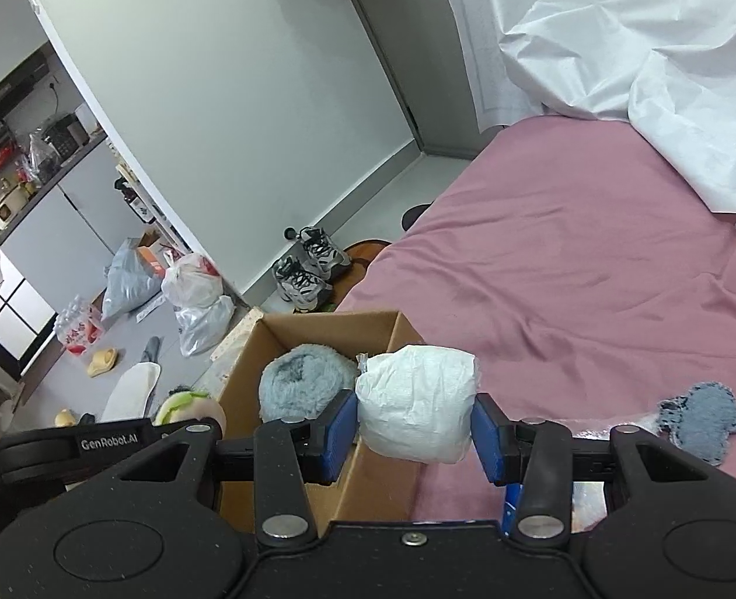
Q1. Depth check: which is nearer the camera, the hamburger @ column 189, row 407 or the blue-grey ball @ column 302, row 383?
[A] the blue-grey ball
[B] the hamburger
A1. B

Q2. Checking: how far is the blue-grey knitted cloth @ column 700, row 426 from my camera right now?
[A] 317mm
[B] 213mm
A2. B

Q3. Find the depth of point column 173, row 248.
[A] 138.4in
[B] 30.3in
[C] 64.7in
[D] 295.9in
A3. C

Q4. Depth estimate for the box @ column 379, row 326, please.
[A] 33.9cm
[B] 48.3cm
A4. A

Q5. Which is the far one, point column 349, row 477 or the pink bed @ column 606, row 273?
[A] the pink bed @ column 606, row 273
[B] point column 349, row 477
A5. A

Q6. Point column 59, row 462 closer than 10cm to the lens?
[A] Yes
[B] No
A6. B

